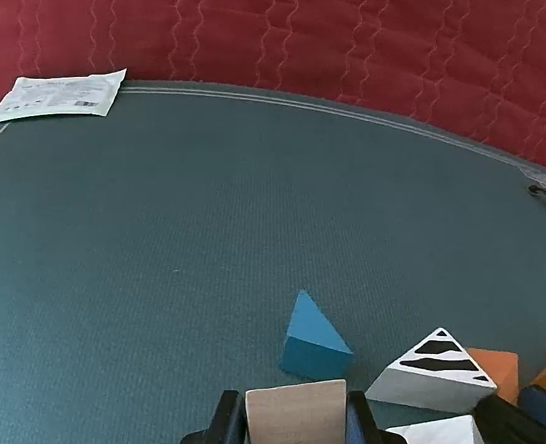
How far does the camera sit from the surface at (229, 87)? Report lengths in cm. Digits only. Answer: 41.7
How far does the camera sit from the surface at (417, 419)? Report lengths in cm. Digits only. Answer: 15.1
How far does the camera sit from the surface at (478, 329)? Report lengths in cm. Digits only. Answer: 20.6
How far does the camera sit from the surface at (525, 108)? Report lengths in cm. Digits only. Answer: 44.7
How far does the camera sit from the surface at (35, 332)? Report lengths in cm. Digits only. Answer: 15.3
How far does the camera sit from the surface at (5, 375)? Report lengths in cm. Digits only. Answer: 13.2
